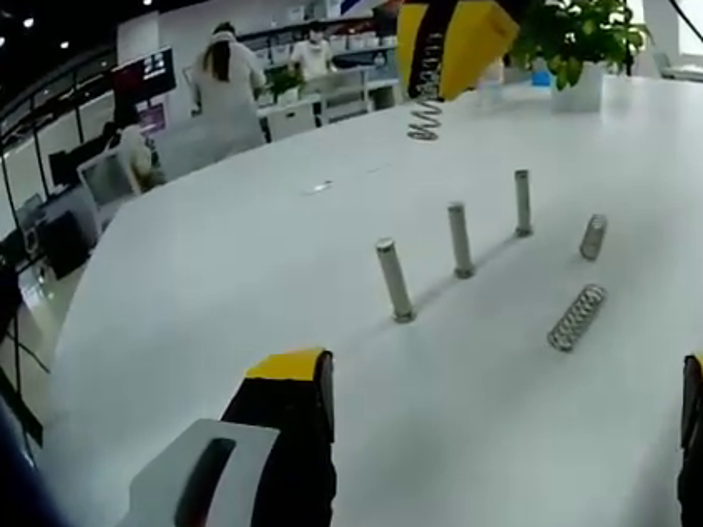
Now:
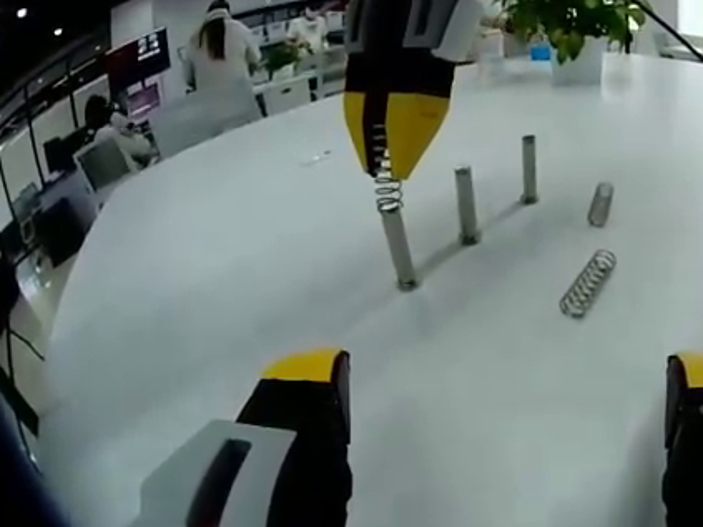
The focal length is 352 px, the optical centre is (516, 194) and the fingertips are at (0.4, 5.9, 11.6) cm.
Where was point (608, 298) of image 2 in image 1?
[598, 331]
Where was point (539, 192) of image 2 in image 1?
[533, 223]
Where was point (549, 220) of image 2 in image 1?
[543, 251]
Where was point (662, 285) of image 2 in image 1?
[652, 316]
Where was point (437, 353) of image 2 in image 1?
[430, 382]
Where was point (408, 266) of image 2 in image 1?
[404, 299]
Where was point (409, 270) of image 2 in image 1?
[405, 302]
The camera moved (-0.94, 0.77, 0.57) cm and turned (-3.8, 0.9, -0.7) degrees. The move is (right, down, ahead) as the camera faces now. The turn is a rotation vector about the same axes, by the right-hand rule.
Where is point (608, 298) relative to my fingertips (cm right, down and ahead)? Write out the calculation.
Match in image 1: (598, 331)
Lens distortion: small
With the camera's turn undone = (598, 331) rotated by (3.8, -0.9, 0.7) degrees = (589, 305)
Disparity in x = 589 - 608 = -19 px
Pixels from centre = 589 - 516 = 73 px
Depth = (focal length × move right - pixels from centre × move ahead) / disparity = (352 × (-0.94) - 73 × 0.57) / (-19) = (-330.88 - 41.61) / (-19) = -372.49 / (-19) = 19.6 cm
Right of the camera ≈ 5.5 cm
Down from the camera ≈ 6.1 cm
Offset = (right, down, depth) - fingertips = (5.5, 6.1, 19.6) - (0.4, 5.9, 11.6) = (5.1, 0.2, 8.0) cm
Between the fingers? no
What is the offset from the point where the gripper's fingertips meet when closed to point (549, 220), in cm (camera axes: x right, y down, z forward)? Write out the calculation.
Match in image 1: (543, 251)
Lens distortion: small
With the camera's turn undone = (543, 251) rotated by (3.8, -0.9, 0.7) degrees = (537, 228)
Disparity in x = 537 - 549 = -12 px
Pixels from centre = 537 - 516 = 21 px
Depth = (focal length × move right - pixels from centre × move ahead) / disparity = (352 × (-0.94) - 21 × 0.57) / (-12) = (-330.88 - 11.97) / (-12) = -342.85 / (-12) = 28.6 cm
Right of the camera = (x - centre x) × depth / focal length = (549 - 516) × 28.6 / 352 = 2.7 cm
Down from the camera = (y - centre y) × depth / focal length = (220 - 194) × 28.6 / 352 = 2.1 cm
Offset = (right, down, depth) - fingertips = (2.7, 2.1, 28.6) - (0.4, 5.9, 11.6) = (2.3, -3.8, 17.0) cm
Between the fingers? no
